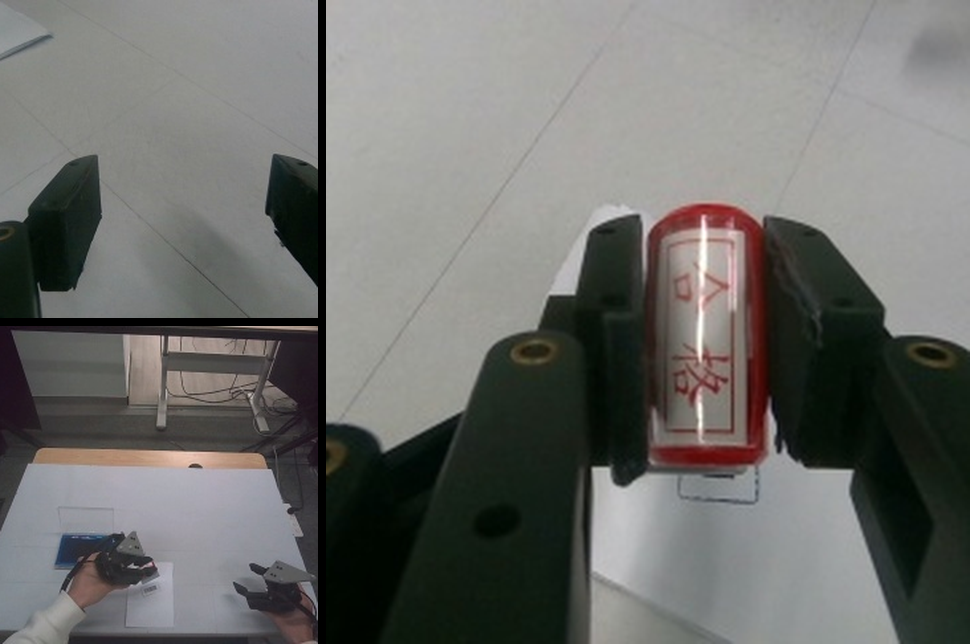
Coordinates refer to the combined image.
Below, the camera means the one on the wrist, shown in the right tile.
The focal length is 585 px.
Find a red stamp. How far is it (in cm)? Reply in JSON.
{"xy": [705, 353], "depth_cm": 10.2}
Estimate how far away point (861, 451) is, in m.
0.087
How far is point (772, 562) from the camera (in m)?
0.166
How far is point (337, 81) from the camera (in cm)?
22.2
